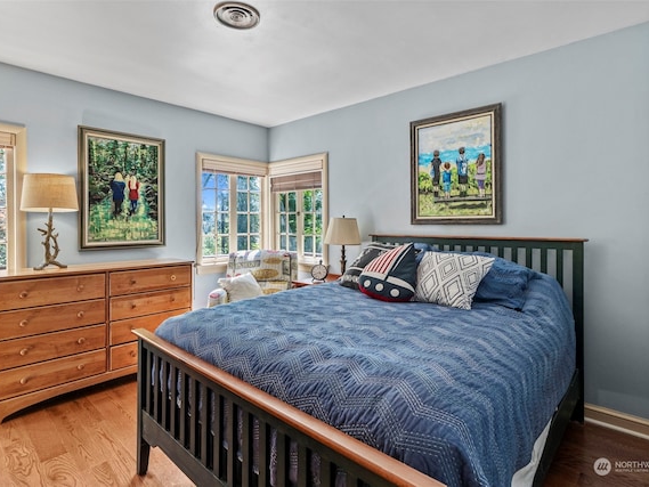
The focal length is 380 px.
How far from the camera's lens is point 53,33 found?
2.30m

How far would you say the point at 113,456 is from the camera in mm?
2047

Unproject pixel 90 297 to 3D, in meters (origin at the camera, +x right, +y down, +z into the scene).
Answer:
(-1.70, 0.39, 2.73)

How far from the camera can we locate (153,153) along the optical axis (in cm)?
354

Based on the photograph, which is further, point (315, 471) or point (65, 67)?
point (65, 67)

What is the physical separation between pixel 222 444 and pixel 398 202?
8.37 ft

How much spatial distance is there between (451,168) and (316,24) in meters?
1.51

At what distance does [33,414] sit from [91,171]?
1.87 meters

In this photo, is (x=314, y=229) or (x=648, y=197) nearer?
(x=648, y=197)

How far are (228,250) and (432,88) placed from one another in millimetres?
2637

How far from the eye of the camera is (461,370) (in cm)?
124

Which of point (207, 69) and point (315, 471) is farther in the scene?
point (207, 69)

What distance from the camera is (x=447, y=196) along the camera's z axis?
3.10 m

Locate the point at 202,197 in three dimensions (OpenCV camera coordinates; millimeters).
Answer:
(-1294, -483, 4003)

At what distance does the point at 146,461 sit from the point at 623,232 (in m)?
3.00

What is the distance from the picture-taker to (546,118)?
2645mm

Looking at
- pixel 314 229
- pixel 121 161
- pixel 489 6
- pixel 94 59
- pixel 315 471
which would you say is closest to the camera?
pixel 315 471

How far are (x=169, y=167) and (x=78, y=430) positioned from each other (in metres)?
2.34

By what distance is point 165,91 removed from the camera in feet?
10.9

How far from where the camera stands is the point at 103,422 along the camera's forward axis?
2.40 m

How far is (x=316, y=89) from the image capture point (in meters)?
3.33

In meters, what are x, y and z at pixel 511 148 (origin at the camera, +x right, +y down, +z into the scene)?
(1.35, -0.69, 2.80)

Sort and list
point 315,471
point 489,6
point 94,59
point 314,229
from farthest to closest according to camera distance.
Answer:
point 314,229 > point 94,59 > point 489,6 > point 315,471
